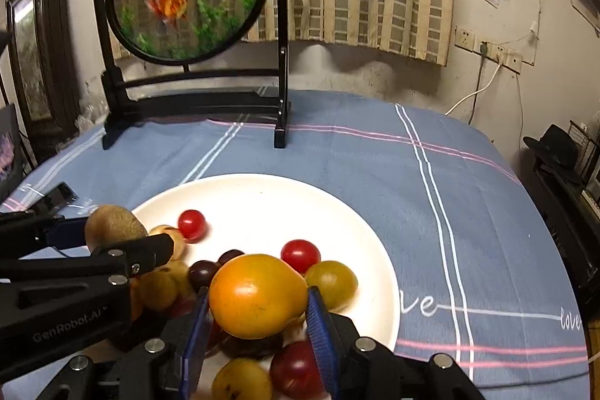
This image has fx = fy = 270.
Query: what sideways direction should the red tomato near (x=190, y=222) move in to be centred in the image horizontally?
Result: right
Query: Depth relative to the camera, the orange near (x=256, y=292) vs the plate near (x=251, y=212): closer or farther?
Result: closer
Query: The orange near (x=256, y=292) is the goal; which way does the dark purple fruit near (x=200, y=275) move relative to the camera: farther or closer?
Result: closer
